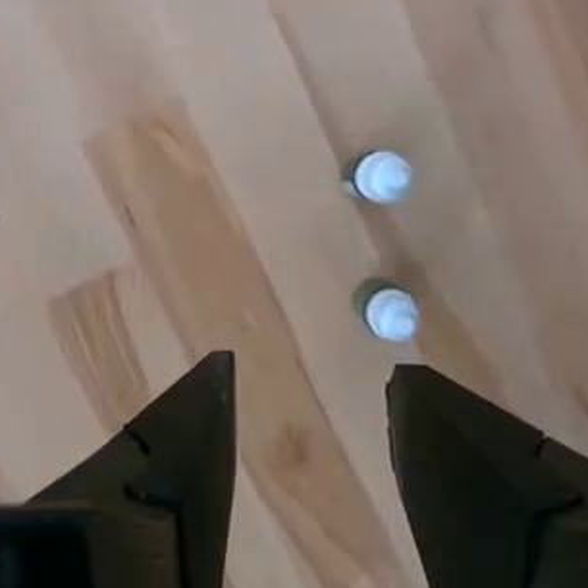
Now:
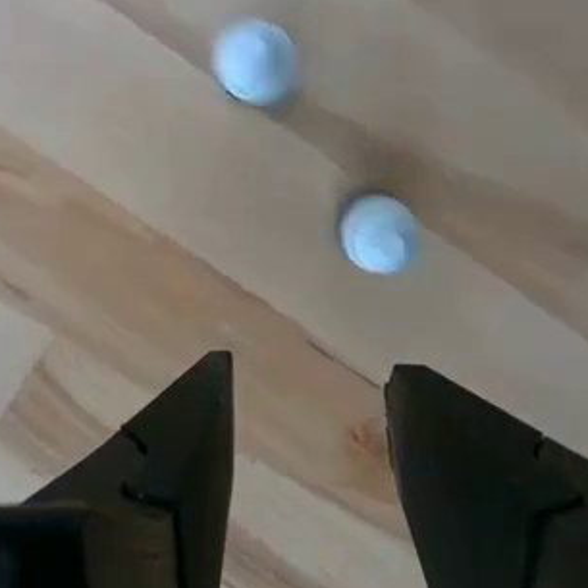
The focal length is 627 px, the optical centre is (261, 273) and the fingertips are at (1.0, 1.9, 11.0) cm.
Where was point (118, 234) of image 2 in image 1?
[219, 218]
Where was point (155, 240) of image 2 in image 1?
[240, 234]
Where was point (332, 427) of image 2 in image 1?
[276, 422]
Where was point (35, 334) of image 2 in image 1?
[122, 252]
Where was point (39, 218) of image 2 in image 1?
[173, 178]
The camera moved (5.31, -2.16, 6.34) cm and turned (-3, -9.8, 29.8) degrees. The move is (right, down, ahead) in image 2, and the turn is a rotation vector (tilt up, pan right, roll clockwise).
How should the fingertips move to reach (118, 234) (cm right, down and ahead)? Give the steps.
Same point in image 1: (219, 218)
Lens distortion: small
Corrected for the turn = (219, 218) rotated by (3, 9.8, -29.8) degrees = (291, 187)
Disparity in x = 291 - 118 = 173 px
Pixels from centre = 291 - 261 = 30 px
Depth = (focal length * move right - pixels from centre * move ahead) / disparity = (627 * 5.31 - 30 * 6.34) / 173 = (3329.37 - 190.2) / 173 = 3139.17 / 173 = 18.1 cm
Right of the camera = (x - centre x) * depth / focal length = (118 - 261) * 18.1 / 627 = -4.1 cm
Down from the camera = (y - centre y) * depth / focal length = (234 - 273) * 18.1 / 627 = -1.1 cm
Offset = (right, down, depth) - fingertips = (-4.1, -1.1, 18.1) - (1.0, 1.9, 11.0) = (-5.1, -3.0, 7.1) cm
Is that point where the fingertips would close? no
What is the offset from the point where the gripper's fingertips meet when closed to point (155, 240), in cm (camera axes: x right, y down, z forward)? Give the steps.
Same point in image 1: (240, 234)
Lens distortion: small
Corrected for the turn = (240, 234) rotated by (3, 9.8, -29.8) degrees = (318, 190)
Disparity in x = 318 - 155 = 163 px
Pixels from centre = 318 - 261 = 57 px
Depth = (focal length * move right - pixels from centre * move ahead) / disparity = (627 * 5.31 - 57 * 6.34) / 163 = (3329.37 - 361.38) / 163 = 2967.99 / 163 = 18.2 cm
Right of the camera = (x - centre x) * depth / focal length = (155 - 261) * 18.2 / 627 = -3.1 cm
Down from the camera = (y - centre y) * depth / focal length = (240 - 273) * 18.2 / 627 = -1.0 cm
Offset = (right, down, depth) - fingertips = (-3.1, -1.0, 18.2) - (1.0, 1.9, 11.0) = (-4.1, -2.9, 7.2) cm
Is that point where the fingertips would close? no
